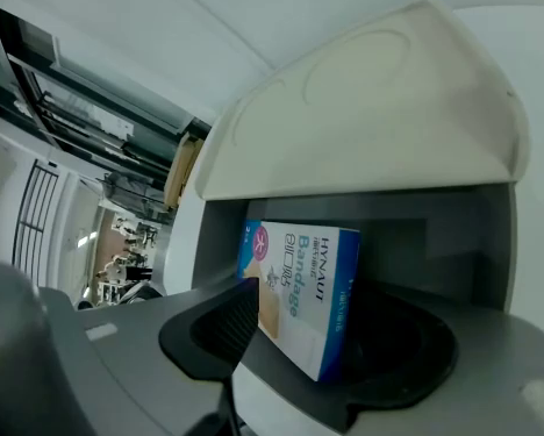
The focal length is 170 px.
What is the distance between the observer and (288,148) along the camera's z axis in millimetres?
104

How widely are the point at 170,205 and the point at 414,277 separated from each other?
81.2 cm

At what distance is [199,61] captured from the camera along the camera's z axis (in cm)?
37.8

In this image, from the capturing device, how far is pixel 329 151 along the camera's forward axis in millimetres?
79

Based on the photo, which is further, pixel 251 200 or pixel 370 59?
pixel 251 200

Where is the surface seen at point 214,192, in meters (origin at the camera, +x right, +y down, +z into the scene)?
(-0.056, -0.024, 0.167)

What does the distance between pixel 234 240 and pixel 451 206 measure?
0.209m

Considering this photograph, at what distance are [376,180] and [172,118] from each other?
1.696 meters

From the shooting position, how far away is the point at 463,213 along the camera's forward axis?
0.199ft

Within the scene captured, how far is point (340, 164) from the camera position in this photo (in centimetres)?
7.3

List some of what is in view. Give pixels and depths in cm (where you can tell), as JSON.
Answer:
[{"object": "bandage box", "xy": [305, 291]}, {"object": "open box", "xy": [442, 240], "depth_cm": 6.8}]

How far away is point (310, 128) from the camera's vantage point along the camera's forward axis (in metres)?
0.094

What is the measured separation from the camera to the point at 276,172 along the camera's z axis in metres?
0.107

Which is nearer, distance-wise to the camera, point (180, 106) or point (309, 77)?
point (309, 77)

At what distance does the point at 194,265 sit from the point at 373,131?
0.205 meters

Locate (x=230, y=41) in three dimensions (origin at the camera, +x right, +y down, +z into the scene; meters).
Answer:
(-0.124, -0.433, 0.310)

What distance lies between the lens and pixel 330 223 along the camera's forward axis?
127 millimetres
